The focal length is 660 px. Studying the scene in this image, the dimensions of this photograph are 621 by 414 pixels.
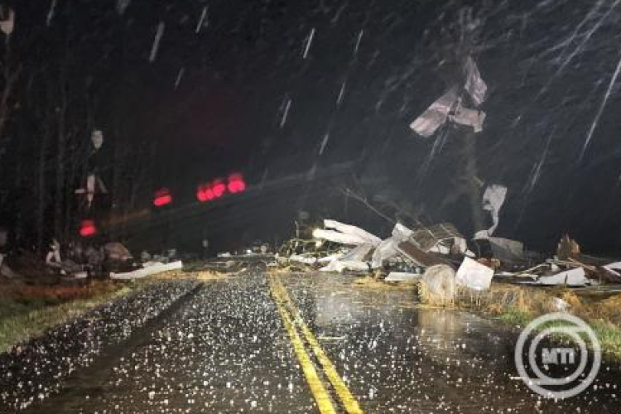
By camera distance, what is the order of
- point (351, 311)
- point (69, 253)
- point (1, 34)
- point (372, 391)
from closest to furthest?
point (372, 391), point (351, 311), point (1, 34), point (69, 253)

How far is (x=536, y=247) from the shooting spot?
27656 millimetres

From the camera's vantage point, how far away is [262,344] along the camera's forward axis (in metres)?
10.8

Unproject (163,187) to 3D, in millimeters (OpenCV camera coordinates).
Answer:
(-15001, -1986, 67250)

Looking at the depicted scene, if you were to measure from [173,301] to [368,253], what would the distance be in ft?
47.5

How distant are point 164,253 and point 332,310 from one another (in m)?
48.7

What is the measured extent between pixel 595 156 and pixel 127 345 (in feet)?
61.6

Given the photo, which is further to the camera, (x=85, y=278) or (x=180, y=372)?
(x=85, y=278)

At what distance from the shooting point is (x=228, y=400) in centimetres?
684

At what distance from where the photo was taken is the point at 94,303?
18578mm

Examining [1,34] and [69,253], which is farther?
[69,253]

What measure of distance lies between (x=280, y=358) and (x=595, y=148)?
1780 centimetres

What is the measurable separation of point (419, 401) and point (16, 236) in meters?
33.0

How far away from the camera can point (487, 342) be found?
1093cm

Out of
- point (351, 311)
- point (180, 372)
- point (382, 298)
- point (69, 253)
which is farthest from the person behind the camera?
point (69, 253)

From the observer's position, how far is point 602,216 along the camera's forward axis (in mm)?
25375

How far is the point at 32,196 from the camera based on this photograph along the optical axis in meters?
39.9

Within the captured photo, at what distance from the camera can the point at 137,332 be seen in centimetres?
1248

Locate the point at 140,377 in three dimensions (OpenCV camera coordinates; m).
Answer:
(-2.08, 2.09, 8.05)

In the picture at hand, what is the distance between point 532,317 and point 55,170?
3379cm

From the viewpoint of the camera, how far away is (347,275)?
31.8m

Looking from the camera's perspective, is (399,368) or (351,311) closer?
(399,368)

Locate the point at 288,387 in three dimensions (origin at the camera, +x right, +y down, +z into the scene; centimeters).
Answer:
(-25, 204, 742)
